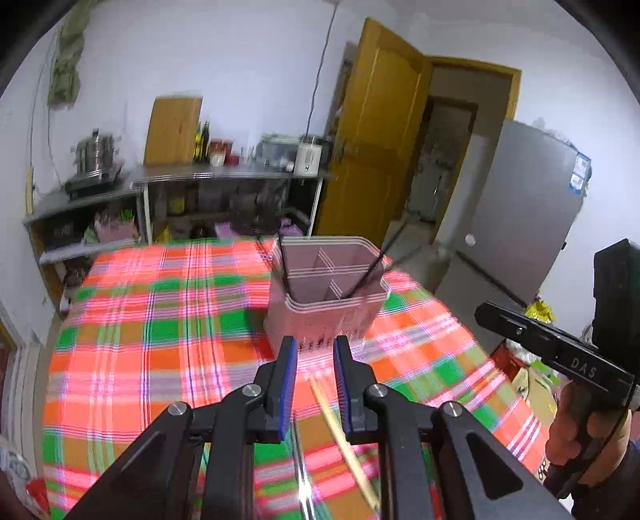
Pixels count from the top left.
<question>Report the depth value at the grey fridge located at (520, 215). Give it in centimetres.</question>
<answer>80.2 centimetres</answer>
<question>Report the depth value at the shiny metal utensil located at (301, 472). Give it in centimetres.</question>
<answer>20.5 centimetres</answer>
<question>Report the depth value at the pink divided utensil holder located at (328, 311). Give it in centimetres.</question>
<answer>28.7 centimetres</answer>
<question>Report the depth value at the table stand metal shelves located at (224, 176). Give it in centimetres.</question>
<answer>108.7 centimetres</answer>
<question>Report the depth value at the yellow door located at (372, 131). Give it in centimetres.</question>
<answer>149.7 centimetres</answer>
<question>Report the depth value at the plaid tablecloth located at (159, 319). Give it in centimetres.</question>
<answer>32.0 centimetres</answer>
